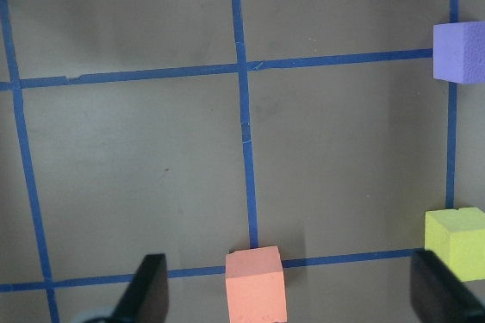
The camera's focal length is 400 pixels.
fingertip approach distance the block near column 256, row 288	24.5 centimetres
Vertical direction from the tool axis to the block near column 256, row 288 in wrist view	down
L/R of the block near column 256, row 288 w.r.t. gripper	left
